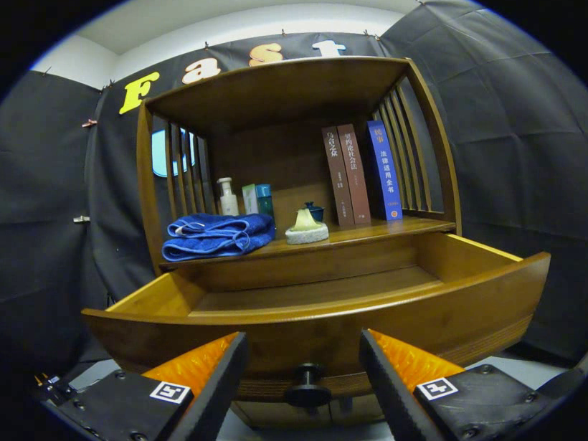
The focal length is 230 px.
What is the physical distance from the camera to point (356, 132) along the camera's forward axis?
660 mm

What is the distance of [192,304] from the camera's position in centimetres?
41.3

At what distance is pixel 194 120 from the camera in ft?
1.68

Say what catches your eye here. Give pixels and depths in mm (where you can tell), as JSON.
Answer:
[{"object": "white bottle", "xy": [228, 198], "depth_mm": 590}, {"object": "countertop", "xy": [384, 230]}, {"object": "folded blue towel", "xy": [218, 235], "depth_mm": 362}, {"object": "blue book", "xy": [384, 172], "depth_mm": 488}, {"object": "teal box", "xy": [259, 198], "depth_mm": 584}, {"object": "dark blue cup", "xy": [315, 209]}]

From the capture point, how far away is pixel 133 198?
1019 mm

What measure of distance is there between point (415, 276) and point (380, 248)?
0.324ft

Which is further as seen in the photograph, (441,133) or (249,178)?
(249,178)

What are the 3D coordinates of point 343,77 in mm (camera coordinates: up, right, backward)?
(352, 98, -404)

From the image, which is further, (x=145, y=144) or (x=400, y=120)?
(x=400, y=120)

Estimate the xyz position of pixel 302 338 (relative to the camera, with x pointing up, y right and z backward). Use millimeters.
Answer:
(-89, 5, -138)

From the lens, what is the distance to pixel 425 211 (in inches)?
17.27

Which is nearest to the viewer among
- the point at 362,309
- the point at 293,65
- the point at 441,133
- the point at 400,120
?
the point at 362,309

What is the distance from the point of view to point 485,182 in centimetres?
66.9

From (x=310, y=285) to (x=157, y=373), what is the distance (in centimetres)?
40.8

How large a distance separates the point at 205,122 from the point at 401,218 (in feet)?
1.86

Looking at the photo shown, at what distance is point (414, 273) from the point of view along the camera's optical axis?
416 millimetres

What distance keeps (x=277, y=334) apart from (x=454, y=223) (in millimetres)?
344

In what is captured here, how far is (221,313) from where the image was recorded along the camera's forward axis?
1.258 feet
